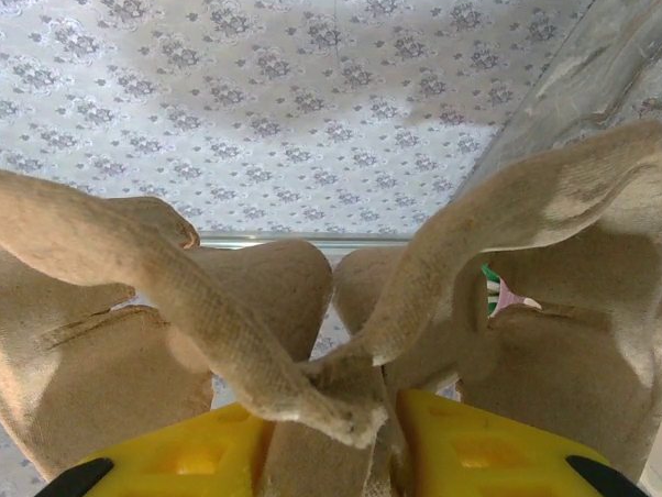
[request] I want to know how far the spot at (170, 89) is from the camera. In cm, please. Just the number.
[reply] 64.3
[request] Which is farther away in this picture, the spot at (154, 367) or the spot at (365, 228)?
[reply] spot at (365, 228)
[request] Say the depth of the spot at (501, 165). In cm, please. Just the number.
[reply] 78.2
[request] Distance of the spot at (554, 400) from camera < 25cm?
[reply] Yes.
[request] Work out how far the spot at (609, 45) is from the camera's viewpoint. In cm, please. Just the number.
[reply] 56.4
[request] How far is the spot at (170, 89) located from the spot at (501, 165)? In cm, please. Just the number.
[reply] 57.6
